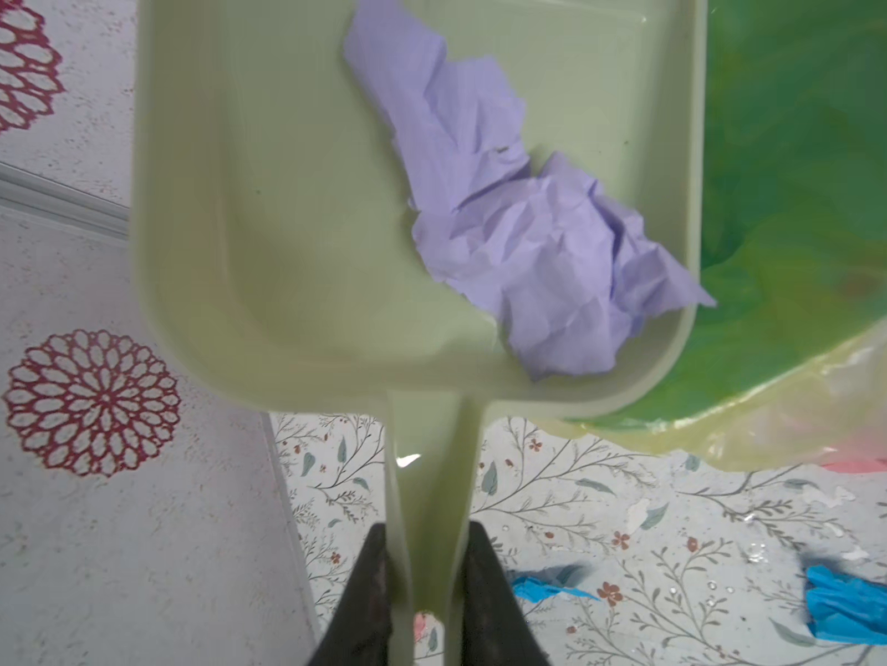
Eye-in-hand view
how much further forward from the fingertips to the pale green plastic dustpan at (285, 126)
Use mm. roughly 54 mm
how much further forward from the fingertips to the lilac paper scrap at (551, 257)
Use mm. roughly 37 mm
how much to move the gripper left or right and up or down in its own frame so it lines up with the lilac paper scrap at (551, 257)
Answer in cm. 3.5 cm to the right, 5.9 cm up
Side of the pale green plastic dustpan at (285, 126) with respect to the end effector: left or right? left
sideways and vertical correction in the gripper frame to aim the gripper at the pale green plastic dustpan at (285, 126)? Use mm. 36 mm to the left, 89 mm up
